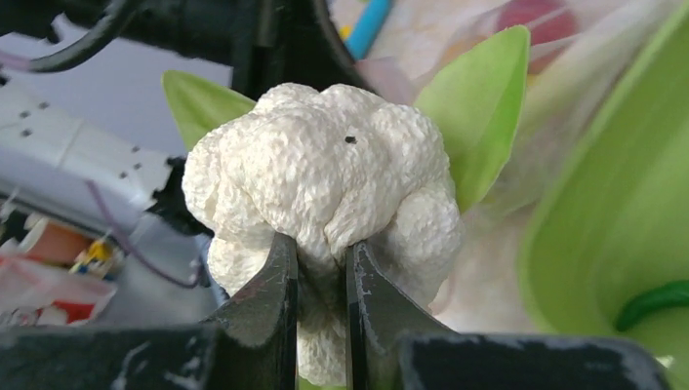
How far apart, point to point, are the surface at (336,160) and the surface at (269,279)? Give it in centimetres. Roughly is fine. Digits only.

4

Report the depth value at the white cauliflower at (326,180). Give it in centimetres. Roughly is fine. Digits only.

12

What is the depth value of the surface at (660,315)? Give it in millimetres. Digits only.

283

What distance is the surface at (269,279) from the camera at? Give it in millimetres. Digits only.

99

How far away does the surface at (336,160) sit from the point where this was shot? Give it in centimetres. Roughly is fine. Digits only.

13

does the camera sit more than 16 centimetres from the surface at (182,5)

Yes

